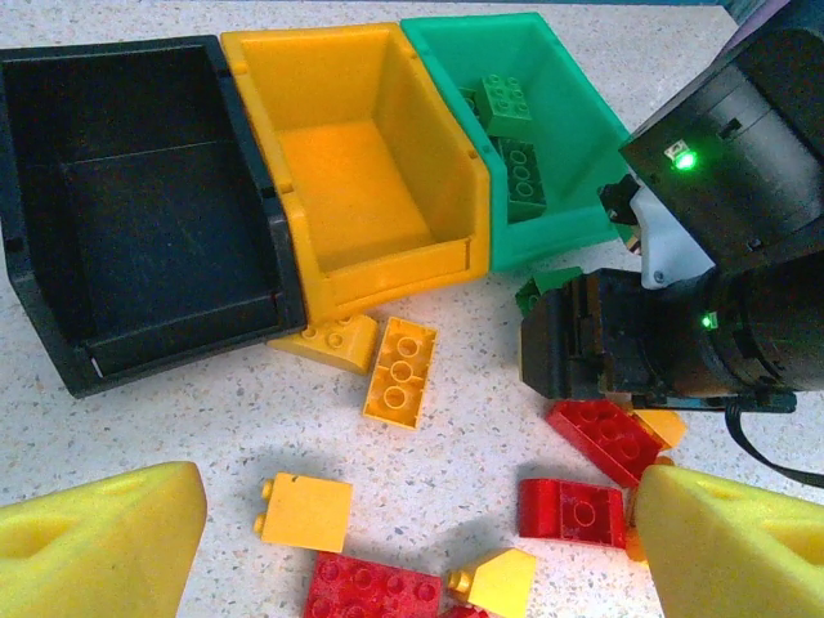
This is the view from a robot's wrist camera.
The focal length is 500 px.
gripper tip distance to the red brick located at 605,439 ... 0.243 m.
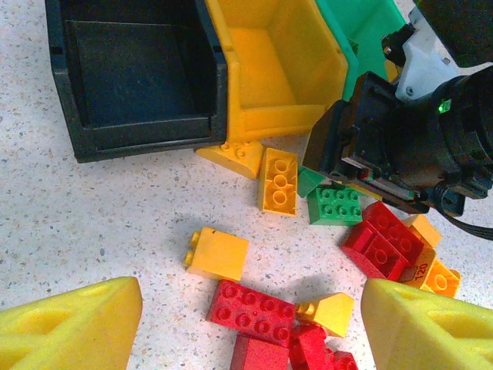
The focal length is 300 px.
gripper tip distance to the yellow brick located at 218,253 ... 0.135 m.
